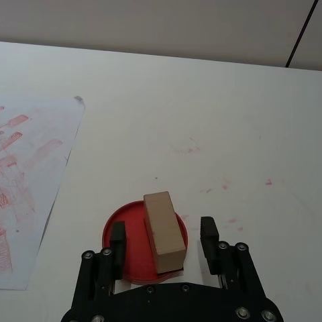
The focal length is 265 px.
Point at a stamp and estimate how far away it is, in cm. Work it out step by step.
Location: (164, 231)
Endpoints: (156, 193), (174, 271)
Apparent span = sqrt((174 - 156)^2 + (271 - 193)^2) = 80 px
Physical span: about 5.1 cm
Distance from the camera = focal length * physical span / apparent span = 265 * 5.1 / 80 = 16.9 cm
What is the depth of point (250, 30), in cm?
34.1
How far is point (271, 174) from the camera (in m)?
0.250
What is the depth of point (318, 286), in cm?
18.5
